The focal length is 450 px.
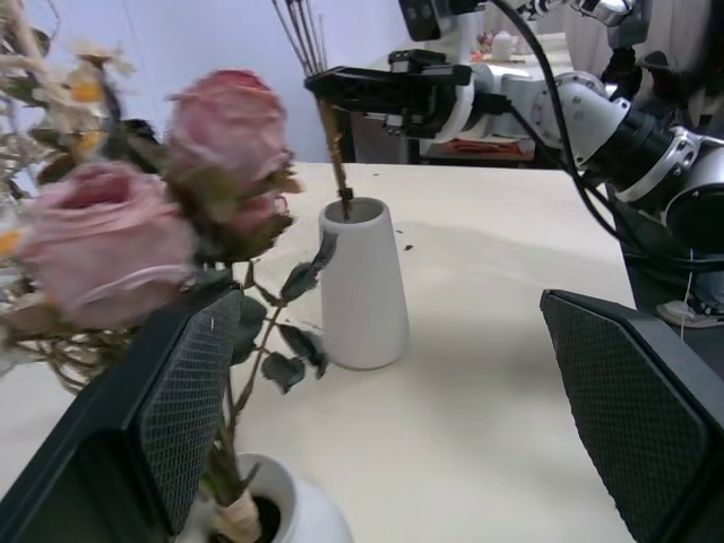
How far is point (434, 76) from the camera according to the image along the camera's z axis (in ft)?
1.048

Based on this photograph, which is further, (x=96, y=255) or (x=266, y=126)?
(x=266, y=126)

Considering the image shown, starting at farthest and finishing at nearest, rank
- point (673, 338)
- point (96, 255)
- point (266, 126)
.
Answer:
point (266, 126) > point (96, 255) > point (673, 338)

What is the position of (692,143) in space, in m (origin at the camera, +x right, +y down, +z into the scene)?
(0.246, -0.097, 0.328)

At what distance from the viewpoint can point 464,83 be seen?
12.41 inches

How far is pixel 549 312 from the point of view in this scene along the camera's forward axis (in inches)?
4.01

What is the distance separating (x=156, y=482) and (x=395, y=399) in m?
0.323

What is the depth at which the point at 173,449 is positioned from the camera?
66 mm

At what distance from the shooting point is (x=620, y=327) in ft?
0.246

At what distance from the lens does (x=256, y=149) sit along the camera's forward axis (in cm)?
14.9

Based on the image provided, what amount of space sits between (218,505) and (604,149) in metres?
0.346

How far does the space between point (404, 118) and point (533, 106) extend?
10.4cm

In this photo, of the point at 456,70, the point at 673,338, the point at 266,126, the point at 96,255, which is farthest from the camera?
the point at 456,70

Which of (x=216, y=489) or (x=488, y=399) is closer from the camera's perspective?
(x=216, y=489)

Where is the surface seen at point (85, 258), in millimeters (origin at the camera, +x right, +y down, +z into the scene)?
(-69, -4, 110)

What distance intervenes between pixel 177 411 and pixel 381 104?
0.306 meters

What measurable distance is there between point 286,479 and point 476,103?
304 mm

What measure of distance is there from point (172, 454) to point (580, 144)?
0.364m

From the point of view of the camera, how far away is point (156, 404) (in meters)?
0.061

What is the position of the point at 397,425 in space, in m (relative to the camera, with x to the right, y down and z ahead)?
(0.028, 0.119, 0.347)

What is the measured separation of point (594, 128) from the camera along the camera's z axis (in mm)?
333

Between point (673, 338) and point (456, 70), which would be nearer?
point (673, 338)

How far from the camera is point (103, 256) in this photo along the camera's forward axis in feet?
0.365
